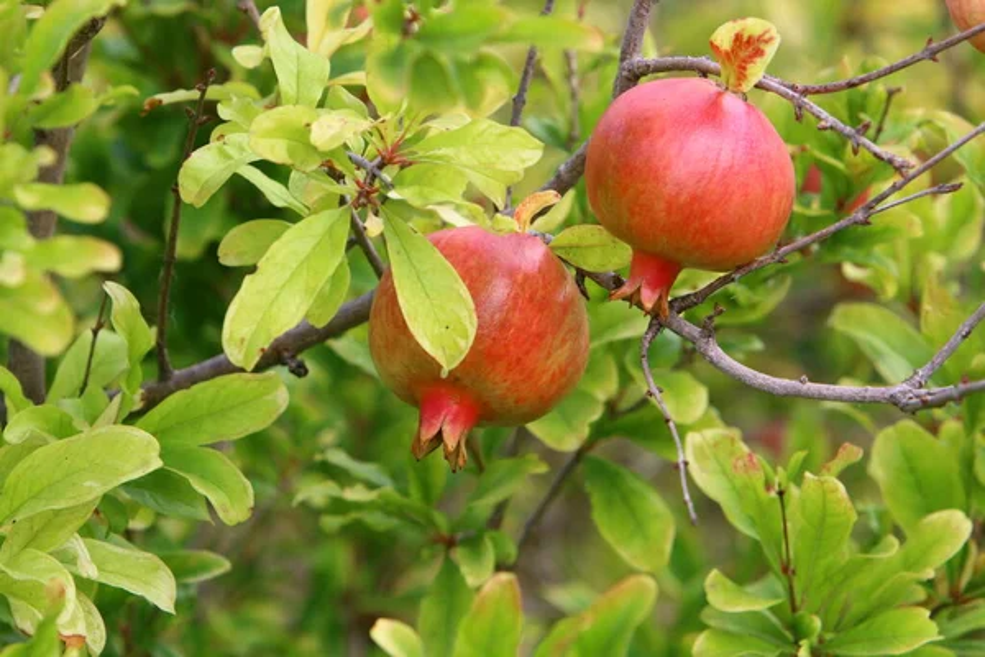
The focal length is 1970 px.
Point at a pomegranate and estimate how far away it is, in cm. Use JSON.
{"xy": [693, 169], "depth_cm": 64.9}
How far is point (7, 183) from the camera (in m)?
0.601
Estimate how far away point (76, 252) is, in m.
0.581
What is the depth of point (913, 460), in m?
0.856
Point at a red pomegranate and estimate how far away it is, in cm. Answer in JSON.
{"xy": [501, 345], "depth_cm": 67.5}
